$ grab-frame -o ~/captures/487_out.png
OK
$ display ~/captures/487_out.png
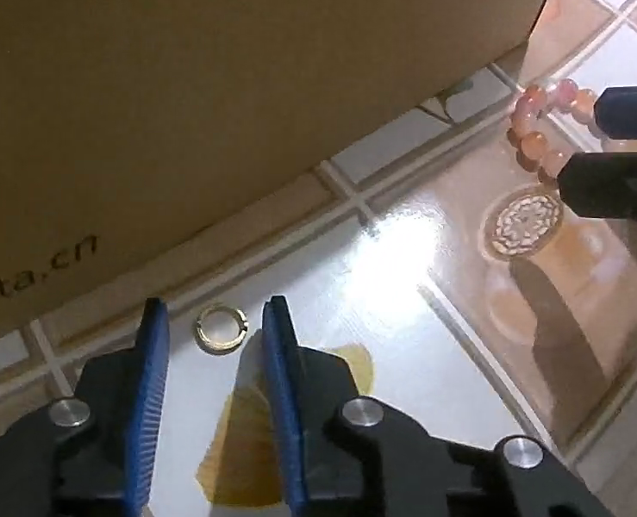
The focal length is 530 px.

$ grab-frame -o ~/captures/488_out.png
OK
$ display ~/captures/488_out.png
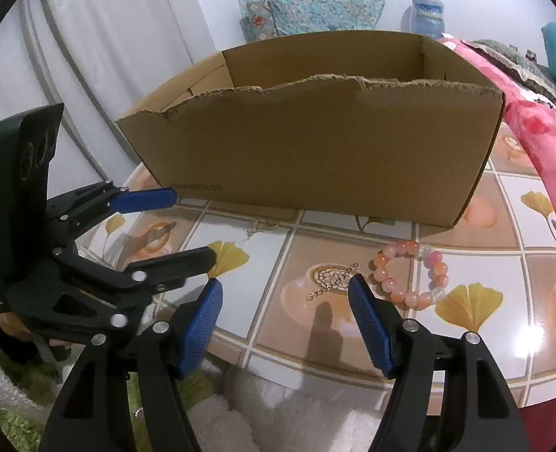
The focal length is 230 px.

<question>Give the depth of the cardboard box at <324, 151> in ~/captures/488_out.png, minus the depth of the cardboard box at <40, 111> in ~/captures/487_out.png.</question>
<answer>63 mm</answer>
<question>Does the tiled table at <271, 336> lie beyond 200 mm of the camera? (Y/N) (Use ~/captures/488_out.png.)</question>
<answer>N</answer>
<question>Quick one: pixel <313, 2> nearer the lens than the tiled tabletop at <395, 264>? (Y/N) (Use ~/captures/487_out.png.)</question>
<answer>Y</answer>
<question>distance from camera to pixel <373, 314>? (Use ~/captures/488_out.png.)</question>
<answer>81 mm</answer>
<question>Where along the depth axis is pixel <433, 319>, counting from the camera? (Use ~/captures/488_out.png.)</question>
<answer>115 mm</answer>
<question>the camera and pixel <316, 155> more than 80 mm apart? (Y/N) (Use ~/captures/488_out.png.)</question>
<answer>Y</answer>
